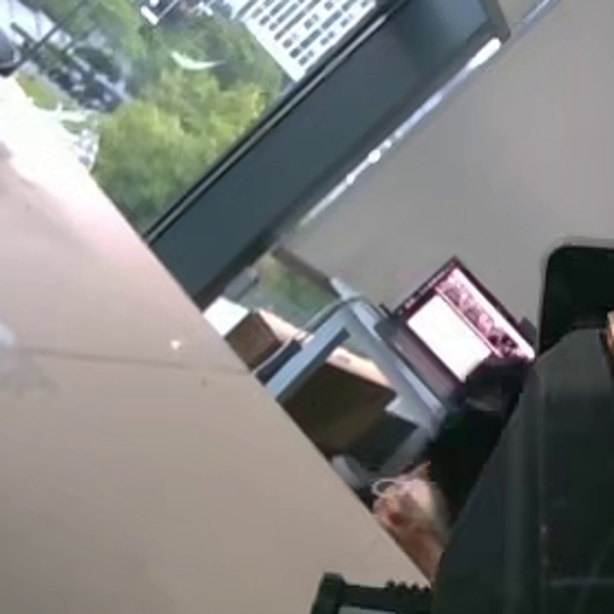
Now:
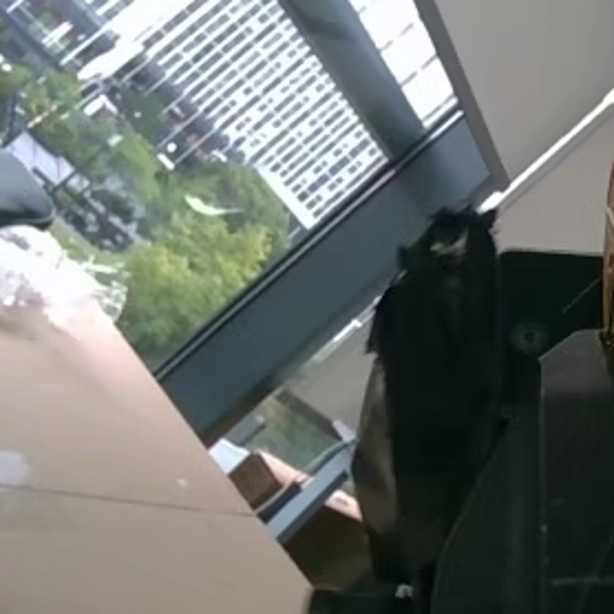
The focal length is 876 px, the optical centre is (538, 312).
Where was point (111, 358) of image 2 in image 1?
[89, 214]
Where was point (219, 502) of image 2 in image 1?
[213, 360]
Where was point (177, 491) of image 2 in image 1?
[170, 352]
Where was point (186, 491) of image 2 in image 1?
[179, 352]
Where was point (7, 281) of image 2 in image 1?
out of view
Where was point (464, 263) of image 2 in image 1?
moved
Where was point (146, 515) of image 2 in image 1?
[134, 374]
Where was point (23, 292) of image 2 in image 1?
out of view
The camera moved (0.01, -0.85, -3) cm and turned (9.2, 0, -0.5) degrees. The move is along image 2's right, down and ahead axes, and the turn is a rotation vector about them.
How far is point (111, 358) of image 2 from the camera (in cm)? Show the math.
Match in image 1: (89, 214)
Lens distortion: small
Corrected for the turn = (89, 214) rotated by (-9.2, 0, 0.5) degrees = (92, 351)
Shift in x = 92 - 111 = -19 px
Pixels from centre = 92 - 538 = -446 px
Depth = (focal length * move right - pixels from centre * move ahead) / shift = (876 * 0.01 - (-446) * (-3)) / (-19) = (8.76 - 1338) / (-19) = -1329.24 / (-19) = 70.0 cm
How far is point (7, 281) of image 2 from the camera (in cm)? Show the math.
Match in image 1: out of view, so can't triangulate
Depth ≈ 65.9 cm
